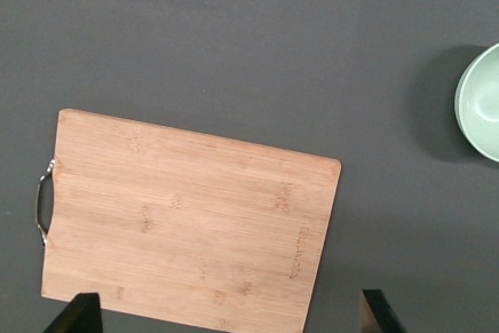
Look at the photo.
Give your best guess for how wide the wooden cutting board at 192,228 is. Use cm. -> 32.6
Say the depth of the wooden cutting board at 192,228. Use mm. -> 530
